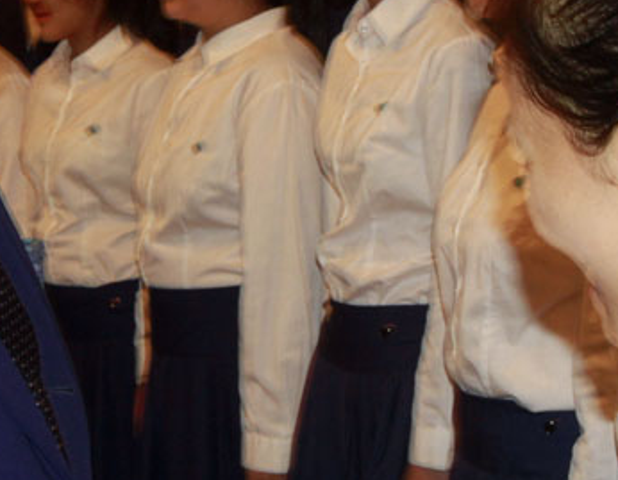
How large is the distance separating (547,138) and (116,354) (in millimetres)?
2772

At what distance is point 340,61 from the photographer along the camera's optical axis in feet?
10.7

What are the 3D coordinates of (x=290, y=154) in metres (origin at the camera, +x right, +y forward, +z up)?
(-0.04, 3.39, 0.19)

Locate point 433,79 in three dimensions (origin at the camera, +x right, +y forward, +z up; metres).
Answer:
(0.24, 2.98, 0.31)

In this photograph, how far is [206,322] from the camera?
359cm

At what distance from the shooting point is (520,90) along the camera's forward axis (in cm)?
136

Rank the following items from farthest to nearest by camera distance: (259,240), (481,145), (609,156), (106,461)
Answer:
(106,461) → (259,240) → (481,145) → (609,156)

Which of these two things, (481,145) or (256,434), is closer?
(481,145)

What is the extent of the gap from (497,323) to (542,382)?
12cm

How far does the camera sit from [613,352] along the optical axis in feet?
7.62

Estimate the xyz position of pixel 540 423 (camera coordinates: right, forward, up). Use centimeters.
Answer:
(38, 257, -31)

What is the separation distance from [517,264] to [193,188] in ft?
3.81

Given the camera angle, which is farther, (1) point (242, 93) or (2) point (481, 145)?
(1) point (242, 93)

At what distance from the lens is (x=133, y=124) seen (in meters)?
3.97

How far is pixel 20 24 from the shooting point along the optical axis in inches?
205

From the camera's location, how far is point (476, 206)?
2.60m

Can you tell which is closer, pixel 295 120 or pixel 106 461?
pixel 295 120

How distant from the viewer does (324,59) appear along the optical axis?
3.71 meters

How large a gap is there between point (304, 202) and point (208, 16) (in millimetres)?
593

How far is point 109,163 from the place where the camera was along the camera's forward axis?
3.95 metres

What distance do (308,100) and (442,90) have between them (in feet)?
1.82

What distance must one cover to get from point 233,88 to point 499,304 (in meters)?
1.16

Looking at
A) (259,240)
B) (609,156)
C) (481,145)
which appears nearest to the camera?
(609,156)
